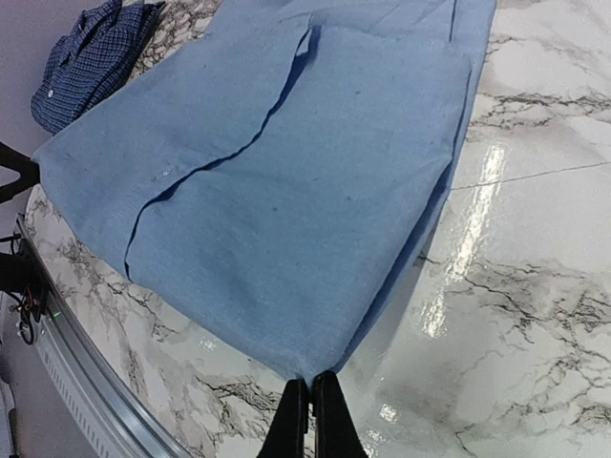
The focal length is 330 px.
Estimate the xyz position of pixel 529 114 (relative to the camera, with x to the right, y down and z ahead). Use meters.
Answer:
(0.132, -0.064, 0.148)

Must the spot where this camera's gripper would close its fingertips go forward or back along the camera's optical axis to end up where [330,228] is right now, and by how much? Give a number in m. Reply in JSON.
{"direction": "forward", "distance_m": 0.077}

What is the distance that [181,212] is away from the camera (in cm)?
19.5

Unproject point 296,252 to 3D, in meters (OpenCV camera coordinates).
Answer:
(-0.001, 0.013, 0.172)

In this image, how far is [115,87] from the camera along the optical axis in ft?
1.197

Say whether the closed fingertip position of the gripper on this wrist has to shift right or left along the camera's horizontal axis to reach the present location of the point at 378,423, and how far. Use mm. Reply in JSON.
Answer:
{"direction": "right", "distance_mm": 43}

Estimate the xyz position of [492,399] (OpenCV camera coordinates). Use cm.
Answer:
(9.8, 8.7, 13.0)

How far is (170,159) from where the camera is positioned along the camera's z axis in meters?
0.226

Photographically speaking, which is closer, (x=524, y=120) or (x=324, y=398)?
(x=324, y=398)

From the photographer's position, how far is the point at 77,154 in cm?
21.2

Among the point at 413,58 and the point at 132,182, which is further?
the point at 132,182

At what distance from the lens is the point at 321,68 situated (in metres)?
0.208

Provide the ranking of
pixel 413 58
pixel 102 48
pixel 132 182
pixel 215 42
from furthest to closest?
pixel 102 48 → pixel 215 42 → pixel 132 182 → pixel 413 58

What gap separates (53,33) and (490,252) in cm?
77.8

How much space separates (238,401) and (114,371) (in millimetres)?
158

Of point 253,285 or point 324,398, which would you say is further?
point 253,285

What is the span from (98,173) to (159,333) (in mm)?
135

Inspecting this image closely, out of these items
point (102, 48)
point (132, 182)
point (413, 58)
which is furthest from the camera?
point (102, 48)

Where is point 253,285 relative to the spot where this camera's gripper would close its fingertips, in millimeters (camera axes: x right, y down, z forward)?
(-24, -21, 73)

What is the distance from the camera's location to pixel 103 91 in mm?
346

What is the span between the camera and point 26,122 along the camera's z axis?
1.547 ft

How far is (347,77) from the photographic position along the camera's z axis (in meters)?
0.197

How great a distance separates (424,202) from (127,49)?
417 mm

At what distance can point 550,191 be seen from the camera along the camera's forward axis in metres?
0.137

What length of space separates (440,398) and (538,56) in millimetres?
209

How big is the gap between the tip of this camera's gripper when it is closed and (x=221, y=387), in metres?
0.136

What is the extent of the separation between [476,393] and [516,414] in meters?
0.026
